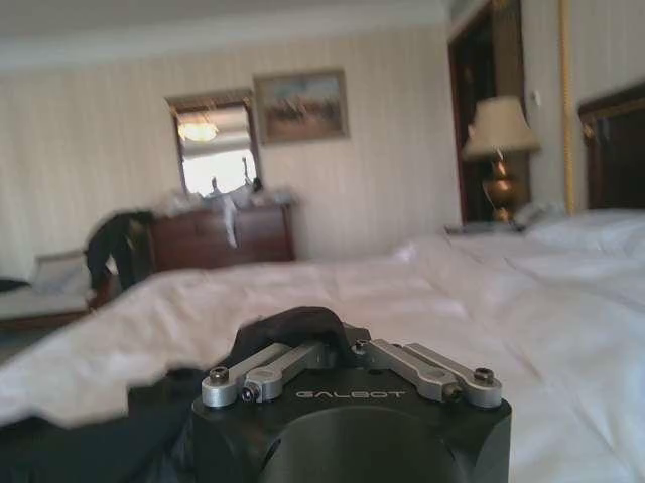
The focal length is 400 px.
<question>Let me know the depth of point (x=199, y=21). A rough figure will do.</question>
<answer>331 centimeters</answer>
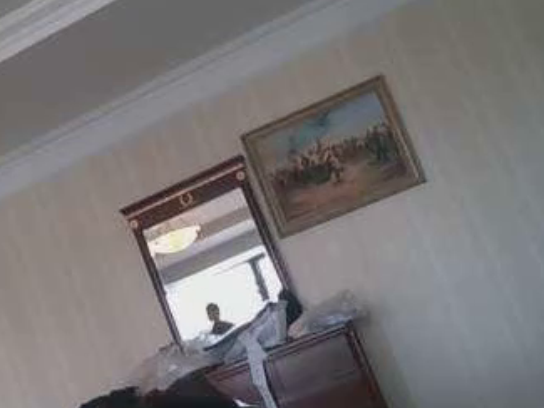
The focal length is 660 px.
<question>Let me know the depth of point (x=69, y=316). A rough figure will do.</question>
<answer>365 centimeters</answer>
